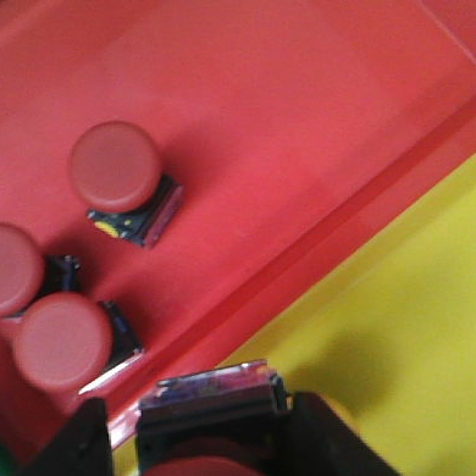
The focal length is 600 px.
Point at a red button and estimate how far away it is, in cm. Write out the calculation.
Position in the image: (116, 159)
Opposite edges: (70, 166), (160, 166)
Span in pixels = 160 - 70 = 90 px
Physical span: about 3.6 cm
Depth = focal length * physical span / span in pixels = 600 * 3.6 / 90 = 24.0 cm
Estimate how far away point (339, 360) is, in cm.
30.0
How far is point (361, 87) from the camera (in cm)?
32.3
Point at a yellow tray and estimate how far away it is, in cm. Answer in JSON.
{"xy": [449, 332], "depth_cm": 30.0}
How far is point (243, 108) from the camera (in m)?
0.323
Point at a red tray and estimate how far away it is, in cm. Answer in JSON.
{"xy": [303, 119], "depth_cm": 32.1}
